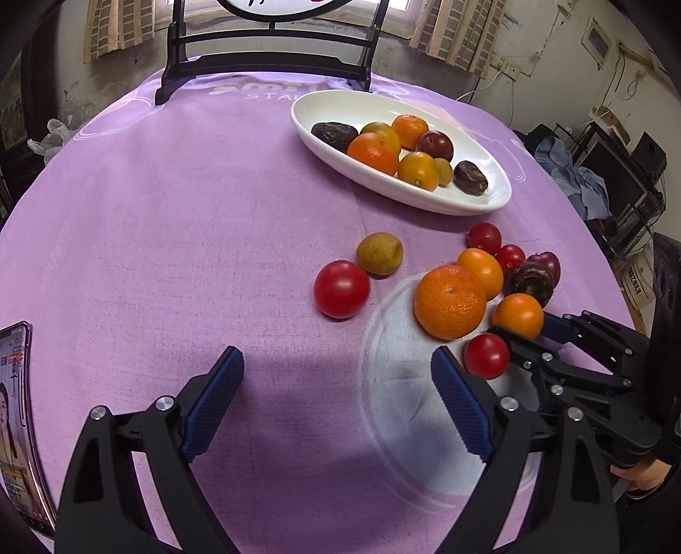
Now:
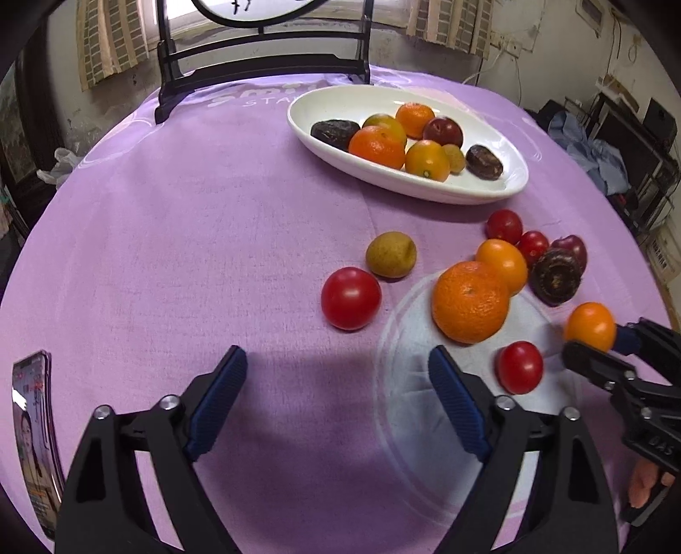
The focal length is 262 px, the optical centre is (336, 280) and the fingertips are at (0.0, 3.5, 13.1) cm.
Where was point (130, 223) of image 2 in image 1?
[126, 201]
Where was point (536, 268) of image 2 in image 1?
[511, 278]
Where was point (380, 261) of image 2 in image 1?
[370, 259]
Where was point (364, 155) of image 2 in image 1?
[362, 160]
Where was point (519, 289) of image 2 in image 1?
[494, 294]
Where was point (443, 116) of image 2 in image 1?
[436, 131]
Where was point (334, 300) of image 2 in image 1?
[327, 289]
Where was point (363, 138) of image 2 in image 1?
[362, 143]
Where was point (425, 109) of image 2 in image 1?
[420, 122]
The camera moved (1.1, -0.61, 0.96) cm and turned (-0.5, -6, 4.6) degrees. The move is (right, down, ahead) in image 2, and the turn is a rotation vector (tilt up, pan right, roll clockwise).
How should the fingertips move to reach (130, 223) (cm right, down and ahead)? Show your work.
Same point in image 1: (126, 201)
Lens distortion: too large to triangulate
Depth by eye ≈ 16.4 cm
Right of the camera ≈ -17.2 cm
Down from the camera ≈ -4.7 cm
Offset = (right, down, depth) - fingertips = (-17.2, -4.7, 16.4) - (0.0, 3.5, 13.1) = (-17.2, -8.2, 3.3) cm
If I closed now, would that point be between the fingertips? no
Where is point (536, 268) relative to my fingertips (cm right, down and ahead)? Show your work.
Same point in image 1: (511, 278)
Lens distortion: too large to triangulate
Depth by eye ≈ 14.7 cm
Right of the camera ≈ 14.2 cm
Down from the camera ≈ -0.9 cm
Offset = (right, down, depth) - fingertips = (14.2, -0.9, 14.7) - (0.0, 3.5, 13.1) = (14.2, -4.4, 1.6) cm
If I closed now, would that point be between the fingertips? no
